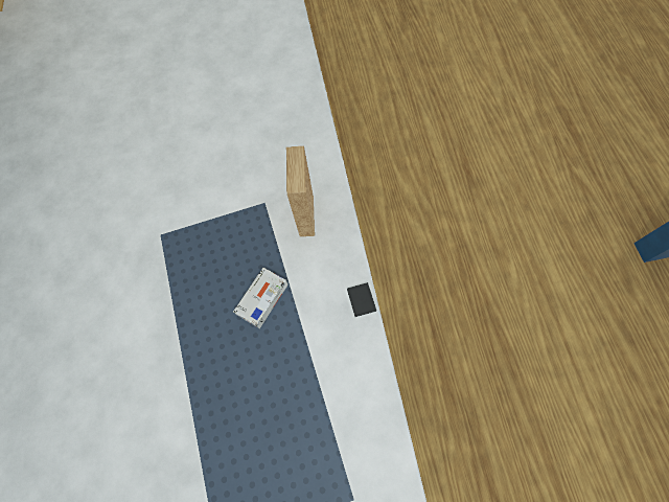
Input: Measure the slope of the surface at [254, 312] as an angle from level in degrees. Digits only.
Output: 0
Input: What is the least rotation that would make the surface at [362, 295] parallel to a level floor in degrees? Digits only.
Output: 0
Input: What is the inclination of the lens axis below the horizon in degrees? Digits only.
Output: 68
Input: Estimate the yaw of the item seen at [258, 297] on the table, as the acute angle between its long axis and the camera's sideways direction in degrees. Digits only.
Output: 60
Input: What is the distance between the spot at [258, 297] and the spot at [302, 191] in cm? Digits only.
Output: 21.9
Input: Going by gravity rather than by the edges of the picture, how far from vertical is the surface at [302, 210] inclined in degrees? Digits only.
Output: 0
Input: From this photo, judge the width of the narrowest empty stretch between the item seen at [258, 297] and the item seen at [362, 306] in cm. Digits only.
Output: 11.5
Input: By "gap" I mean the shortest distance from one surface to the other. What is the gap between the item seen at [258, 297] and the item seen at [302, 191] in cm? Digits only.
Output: 9.7
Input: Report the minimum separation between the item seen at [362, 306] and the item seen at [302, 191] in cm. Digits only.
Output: 13.1
